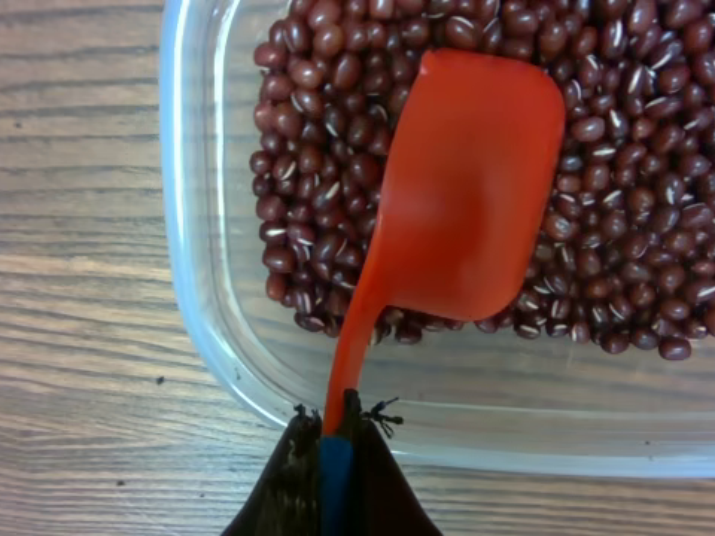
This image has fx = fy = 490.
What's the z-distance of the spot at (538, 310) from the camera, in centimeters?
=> 13.3 centimeters
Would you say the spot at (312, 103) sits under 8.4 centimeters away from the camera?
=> no
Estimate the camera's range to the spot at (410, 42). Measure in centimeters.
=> 11.3 centimeters
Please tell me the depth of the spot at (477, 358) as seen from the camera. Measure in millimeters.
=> 174 millimeters
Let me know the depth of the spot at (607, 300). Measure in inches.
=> 5.1 inches
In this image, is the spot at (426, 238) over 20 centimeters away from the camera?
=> no
